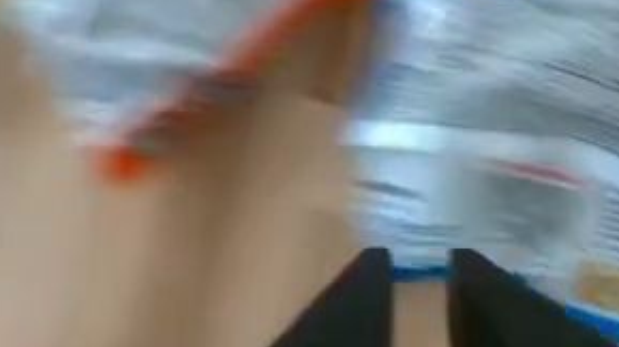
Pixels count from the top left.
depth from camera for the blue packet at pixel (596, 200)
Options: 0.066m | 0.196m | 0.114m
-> 0.196m
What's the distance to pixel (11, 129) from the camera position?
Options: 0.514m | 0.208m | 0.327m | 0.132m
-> 0.327m
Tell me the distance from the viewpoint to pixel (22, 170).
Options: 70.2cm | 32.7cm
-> 32.7cm
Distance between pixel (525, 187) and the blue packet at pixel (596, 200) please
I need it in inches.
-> 0.8in
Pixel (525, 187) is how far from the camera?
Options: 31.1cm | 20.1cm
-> 20.1cm
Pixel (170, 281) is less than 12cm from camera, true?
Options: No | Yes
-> No
